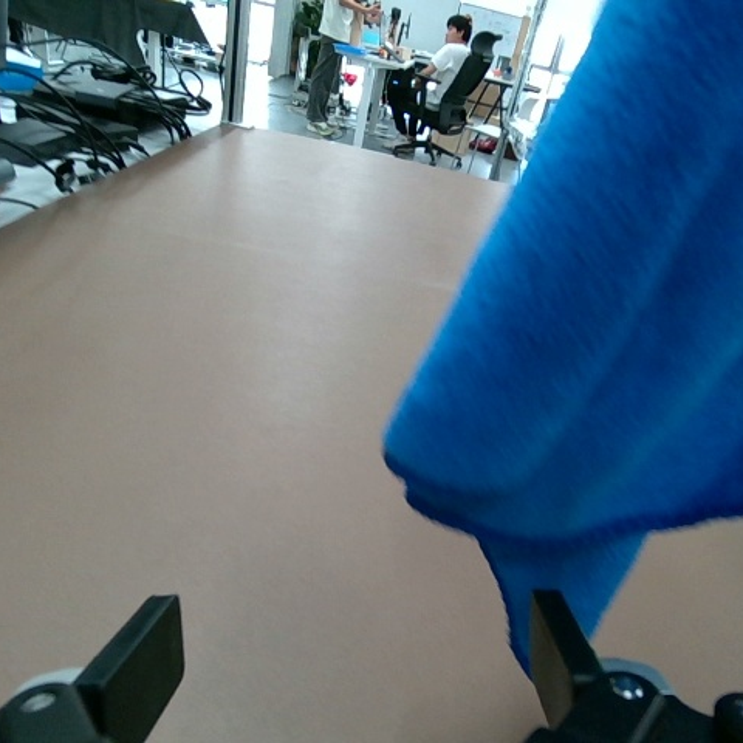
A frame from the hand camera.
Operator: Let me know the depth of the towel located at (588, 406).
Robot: Maybe 137 mm.
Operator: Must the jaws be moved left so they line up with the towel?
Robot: No.
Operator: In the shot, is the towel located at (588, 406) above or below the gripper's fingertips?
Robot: In the shot, the towel located at (588, 406) is above the gripper's fingertips.
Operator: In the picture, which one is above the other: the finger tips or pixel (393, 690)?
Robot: In the picture, the finger tips are above pixel (393, 690).
